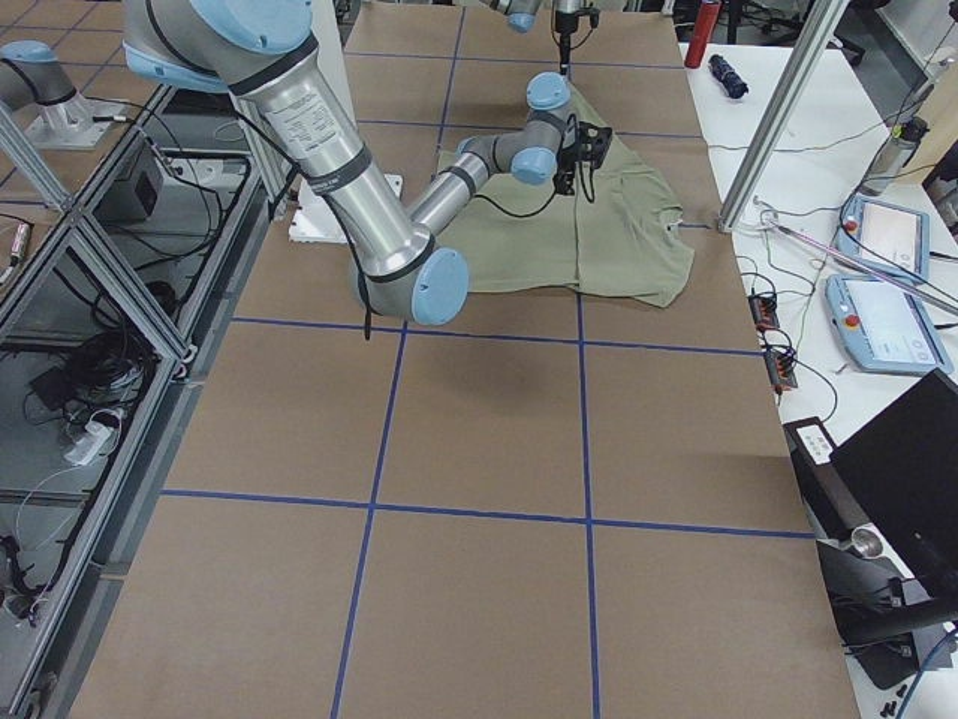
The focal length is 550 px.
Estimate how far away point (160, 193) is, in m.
2.565
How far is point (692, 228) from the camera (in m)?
1.453
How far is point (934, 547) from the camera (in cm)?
86.2
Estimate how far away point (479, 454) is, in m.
1.083
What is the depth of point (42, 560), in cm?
166.4
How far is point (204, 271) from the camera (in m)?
2.317
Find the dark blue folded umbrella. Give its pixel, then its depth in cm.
(731, 81), 198.6 cm
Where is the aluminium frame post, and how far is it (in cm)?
(816, 33), 102.7 cm
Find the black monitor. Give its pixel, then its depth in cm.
(903, 469), 86.5 cm
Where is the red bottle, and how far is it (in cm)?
(704, 24), 197.5 cm
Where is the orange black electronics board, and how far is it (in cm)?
(764, 310), 137.4 cm
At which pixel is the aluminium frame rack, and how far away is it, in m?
(111, 324), 2.097 m
